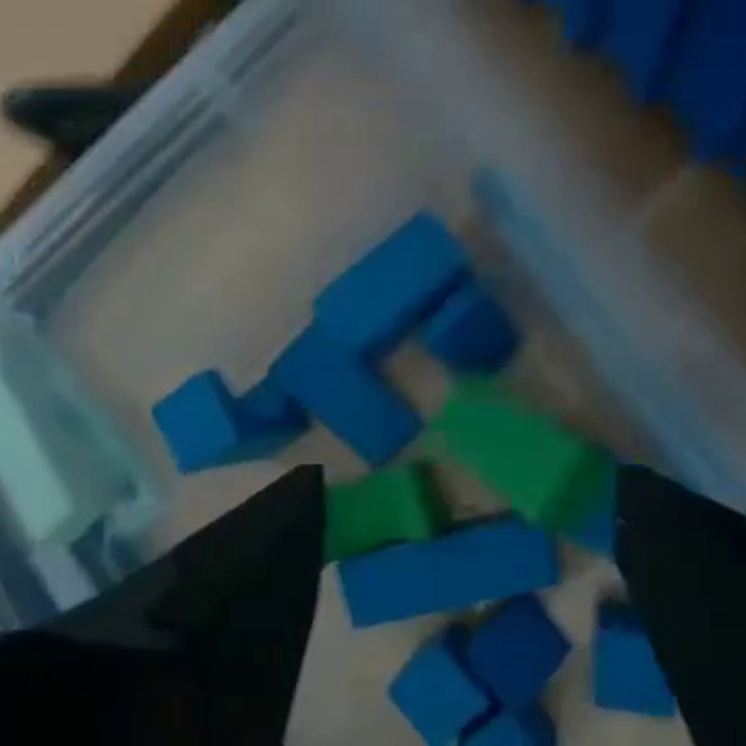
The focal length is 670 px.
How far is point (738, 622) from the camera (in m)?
0.074
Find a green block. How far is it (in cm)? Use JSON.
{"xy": [533, 463], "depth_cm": 24.1}
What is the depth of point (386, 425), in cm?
28.1
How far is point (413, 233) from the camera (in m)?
0.259
